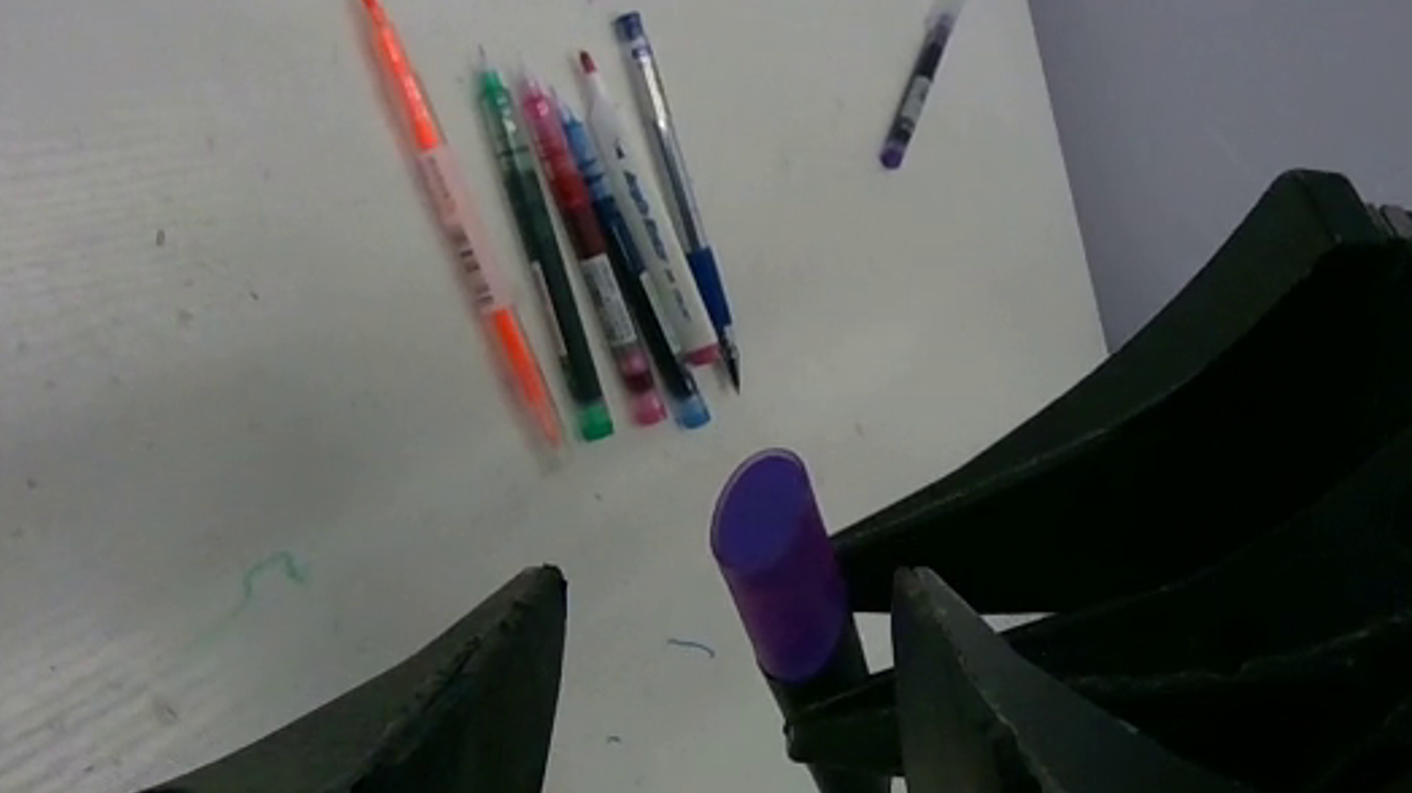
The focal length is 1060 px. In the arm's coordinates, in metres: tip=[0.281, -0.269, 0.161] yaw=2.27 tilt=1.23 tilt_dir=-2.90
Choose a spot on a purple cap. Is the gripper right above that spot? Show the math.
Purple cap: pixel (773, 556)
Where the gripper would land: (230, 579)
Offset right in the picture ~ 0.016 m
Offset up in the picture ~ 0.004 m
Picture right, in the arm's axes = (cos(yaw), sin(yaw)) = (cos(2.27), sin(2.27)) = (-0.644, 0.765)
Picture up, in the arm's axes = (-sin(yaw), cos(yaw)) = (-0.765, -0.644)
Move = offset right * picture right + offset up * picture up = 0.016 * (-0.644, 0.765) + 0.004 * (-0.765, -0.644) = (-0.013, 0.010) m
Target = tip + move = (0.281, -0.269) + (-0.013, 0.010) = (0.268, -0.259) m
Length of the move = sqrt((-0.013)**2 + 0.010**2) = 0.016 m
Lined up (within 0.02 m)? 0.016 < 0.02, so yes
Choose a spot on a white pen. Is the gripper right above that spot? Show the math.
White pen: pixel (654, 233)
Where the gripper would land: (230, 579)
Offset right in the picture ~ 0.128 m
Offset up in the picture ~ 0.117 m
Picture right, in the arm's axes = (cos(yaw), sin(yaw)) = (cos(2.27), sin(2.27)) = (-0.644, 0.765)
Picture up, in the arm's axes = (-sin(yaw), cos(yaw)) = (-0.765, -0.644)
Move = offset right * picture right + offset up * picture up = 0.128 * (-0.644, 0.765) + 0.117 * (-0.765, -0.644) = (-0.172, 0.023) m
Target = tip + move = (0.281, -0.269) + (-0.172, 0.023) = (0.109, -0.246) m
Length of the move = sqrt((-0.172)**2 + 0.023**2) = 0.174 m
Lined up (within 0.02 m)? 0.174 >= 0.02, so no
